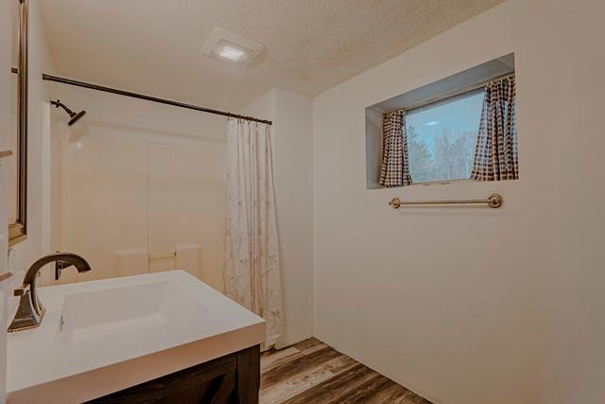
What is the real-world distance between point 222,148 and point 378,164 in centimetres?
165

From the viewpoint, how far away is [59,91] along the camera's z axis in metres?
2.13

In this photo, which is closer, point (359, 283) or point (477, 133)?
point (477, 133)

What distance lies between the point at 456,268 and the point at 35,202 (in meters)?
2.13

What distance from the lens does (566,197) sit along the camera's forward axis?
1176 mm

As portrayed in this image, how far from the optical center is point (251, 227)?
2240 millimetres

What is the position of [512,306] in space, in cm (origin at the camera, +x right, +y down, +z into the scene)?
(102, 51, 136)

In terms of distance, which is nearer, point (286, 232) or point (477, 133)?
point (477, 133)

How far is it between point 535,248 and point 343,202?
48.7 inches

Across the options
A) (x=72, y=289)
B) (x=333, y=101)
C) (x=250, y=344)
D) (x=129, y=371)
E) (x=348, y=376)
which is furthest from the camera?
(x=333, y=101)

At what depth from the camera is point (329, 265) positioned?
238 centimetres

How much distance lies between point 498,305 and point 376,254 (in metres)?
0.76

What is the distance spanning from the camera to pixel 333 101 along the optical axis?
2363 mm

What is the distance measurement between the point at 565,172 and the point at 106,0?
7.48ft

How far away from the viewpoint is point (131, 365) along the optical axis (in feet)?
2.16

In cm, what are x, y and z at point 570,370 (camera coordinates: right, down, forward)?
(111, 69, 115)

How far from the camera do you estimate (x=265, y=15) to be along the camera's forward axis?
149 cm

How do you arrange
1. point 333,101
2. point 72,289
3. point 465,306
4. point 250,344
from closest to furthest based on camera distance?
point 250,344 → point 72,289 → point 465,306 → point 333,101

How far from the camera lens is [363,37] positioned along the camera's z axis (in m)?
1.68

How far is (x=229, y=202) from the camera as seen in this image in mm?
2234

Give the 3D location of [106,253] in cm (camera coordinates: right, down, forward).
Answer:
(-159, 41, 226)

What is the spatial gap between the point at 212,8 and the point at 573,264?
2.03m

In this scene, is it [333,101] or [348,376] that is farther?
[333,101]
